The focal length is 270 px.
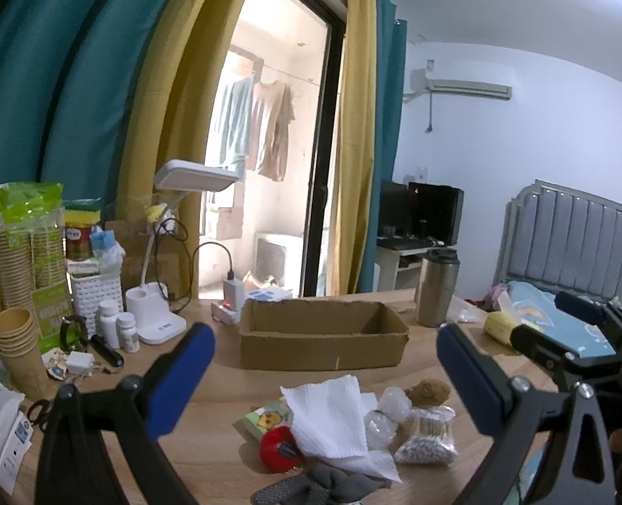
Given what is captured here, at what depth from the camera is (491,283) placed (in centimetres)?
190.8

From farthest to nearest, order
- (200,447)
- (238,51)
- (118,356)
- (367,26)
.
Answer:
(238,51), (367,26), (118,356), (200,447)

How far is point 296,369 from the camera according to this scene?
15.03 inches

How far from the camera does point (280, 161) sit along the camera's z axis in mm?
1778

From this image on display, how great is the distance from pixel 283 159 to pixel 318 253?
0.73m

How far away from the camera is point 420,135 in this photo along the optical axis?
6.970 feet

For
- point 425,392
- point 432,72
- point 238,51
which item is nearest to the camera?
point 425,392

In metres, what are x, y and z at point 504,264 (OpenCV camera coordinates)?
(1.593, 0.099, 1.794)

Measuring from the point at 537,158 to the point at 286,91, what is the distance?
209.4cm

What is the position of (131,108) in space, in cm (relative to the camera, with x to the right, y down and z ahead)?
(-46.5, -36.6, 50.1)

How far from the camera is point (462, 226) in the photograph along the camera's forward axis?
79.59 inches

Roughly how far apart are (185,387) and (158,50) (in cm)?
76.0

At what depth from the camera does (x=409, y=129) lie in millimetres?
2176

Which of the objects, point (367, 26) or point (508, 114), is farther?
point (508, 114)

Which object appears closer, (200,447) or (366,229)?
(200,447)

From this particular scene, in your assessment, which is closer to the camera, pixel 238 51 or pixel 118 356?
pixel 118 356

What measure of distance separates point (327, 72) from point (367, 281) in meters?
1.18

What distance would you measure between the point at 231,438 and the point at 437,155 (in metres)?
2.42

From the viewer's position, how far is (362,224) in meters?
1.26

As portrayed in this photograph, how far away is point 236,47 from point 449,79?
5.986 feet

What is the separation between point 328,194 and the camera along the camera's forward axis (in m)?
1.45

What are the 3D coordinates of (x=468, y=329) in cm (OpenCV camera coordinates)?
(35.7, 17.8, 51.8)

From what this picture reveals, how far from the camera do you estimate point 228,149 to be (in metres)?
1.62
